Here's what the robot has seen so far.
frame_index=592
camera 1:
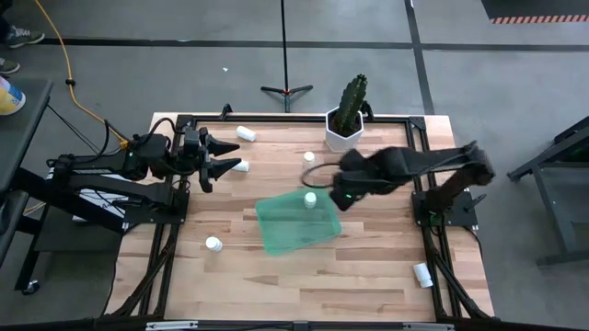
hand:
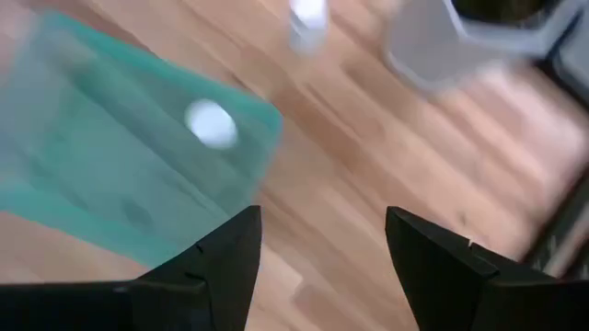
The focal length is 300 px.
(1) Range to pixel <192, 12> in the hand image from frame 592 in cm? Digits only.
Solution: 35.7
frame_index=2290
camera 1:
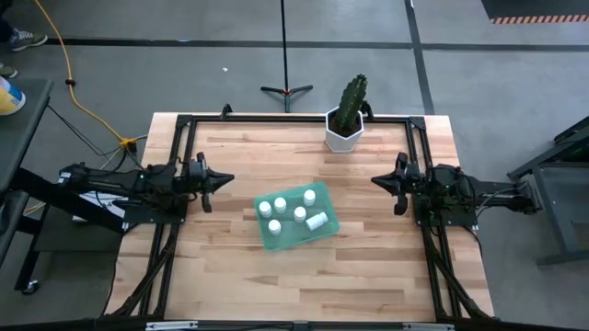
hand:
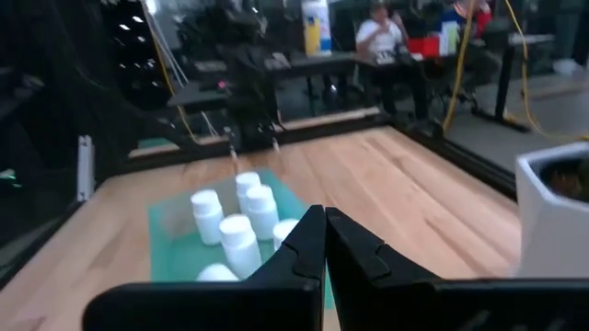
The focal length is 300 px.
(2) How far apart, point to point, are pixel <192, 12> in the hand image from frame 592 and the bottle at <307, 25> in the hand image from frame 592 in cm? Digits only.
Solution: 15.2
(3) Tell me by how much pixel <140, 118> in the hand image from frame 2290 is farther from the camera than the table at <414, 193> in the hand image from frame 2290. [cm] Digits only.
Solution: 20.9
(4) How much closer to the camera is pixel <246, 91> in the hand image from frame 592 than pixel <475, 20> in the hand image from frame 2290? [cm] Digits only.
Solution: 235.5
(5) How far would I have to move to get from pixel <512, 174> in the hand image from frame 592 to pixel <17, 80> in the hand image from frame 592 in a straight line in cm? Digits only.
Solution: 60.5
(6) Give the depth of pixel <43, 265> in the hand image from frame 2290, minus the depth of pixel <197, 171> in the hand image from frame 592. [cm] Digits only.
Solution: 8.9
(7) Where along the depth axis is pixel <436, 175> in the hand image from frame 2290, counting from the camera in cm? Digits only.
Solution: 53.3
